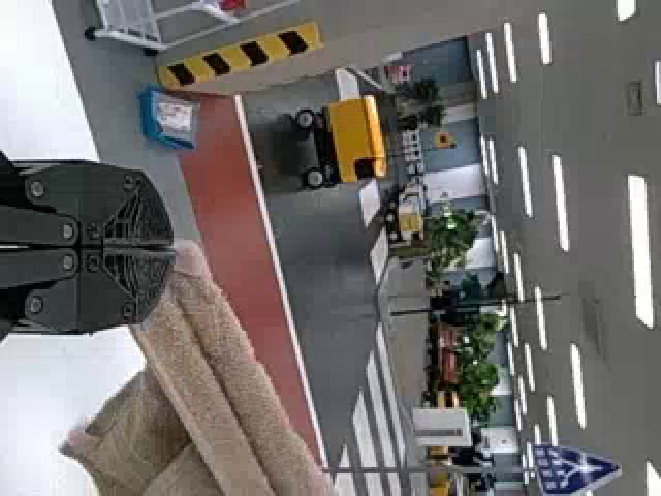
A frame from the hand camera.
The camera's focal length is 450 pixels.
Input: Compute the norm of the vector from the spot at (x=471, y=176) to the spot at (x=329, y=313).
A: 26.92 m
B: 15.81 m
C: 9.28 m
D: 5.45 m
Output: C: 9.28 m
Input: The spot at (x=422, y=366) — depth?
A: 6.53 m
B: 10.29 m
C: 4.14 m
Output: B: 10.29 m
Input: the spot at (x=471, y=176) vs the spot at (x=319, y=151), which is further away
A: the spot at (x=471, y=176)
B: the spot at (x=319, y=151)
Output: A: the spot at (x=471, y=176)
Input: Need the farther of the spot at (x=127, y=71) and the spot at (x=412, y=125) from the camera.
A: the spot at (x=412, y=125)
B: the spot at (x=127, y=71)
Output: A: the spot at (x=412, y=125)
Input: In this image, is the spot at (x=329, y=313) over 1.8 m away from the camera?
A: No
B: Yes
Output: B: Yes
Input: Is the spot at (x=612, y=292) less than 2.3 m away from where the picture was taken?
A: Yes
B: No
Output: B: No
